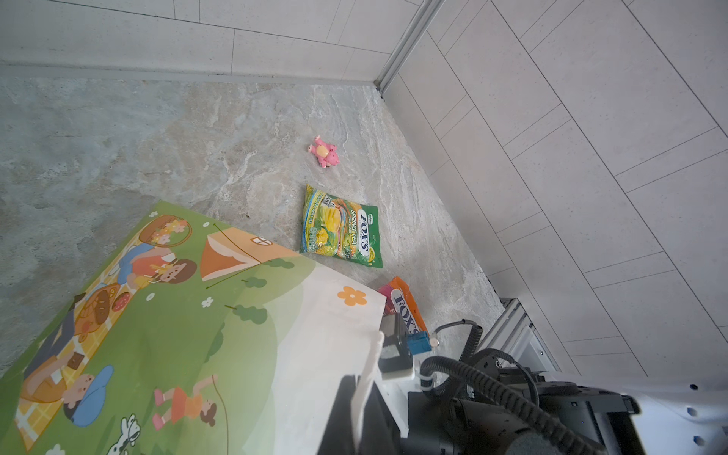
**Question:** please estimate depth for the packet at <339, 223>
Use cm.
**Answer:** ~49.1 centimeters.

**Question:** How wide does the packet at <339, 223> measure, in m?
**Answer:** ~0.114 meters.

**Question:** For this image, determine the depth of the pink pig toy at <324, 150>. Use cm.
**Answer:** ~53.0 centimeters.

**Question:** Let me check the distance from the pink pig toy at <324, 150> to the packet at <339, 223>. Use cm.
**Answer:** ~15.3 centimeters.

